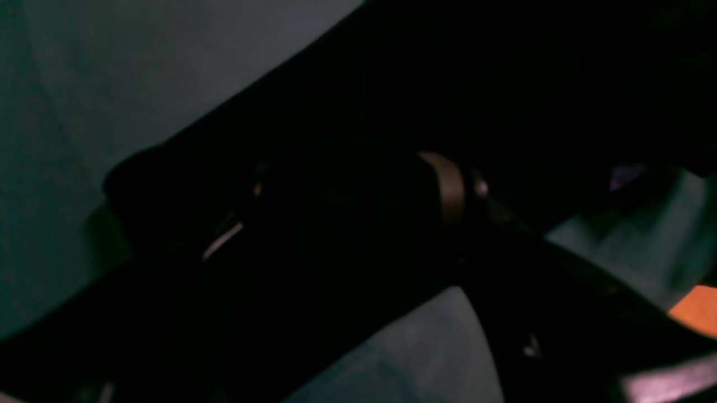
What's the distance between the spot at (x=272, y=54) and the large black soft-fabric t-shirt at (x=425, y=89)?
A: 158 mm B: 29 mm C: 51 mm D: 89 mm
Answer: D
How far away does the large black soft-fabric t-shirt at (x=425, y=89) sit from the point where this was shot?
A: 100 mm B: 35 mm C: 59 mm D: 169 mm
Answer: D
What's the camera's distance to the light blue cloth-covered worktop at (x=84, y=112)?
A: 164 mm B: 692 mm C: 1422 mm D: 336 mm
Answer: A
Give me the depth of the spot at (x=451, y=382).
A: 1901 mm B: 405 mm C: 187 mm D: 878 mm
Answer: C
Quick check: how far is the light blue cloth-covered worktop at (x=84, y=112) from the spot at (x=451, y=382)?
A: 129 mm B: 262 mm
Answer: B
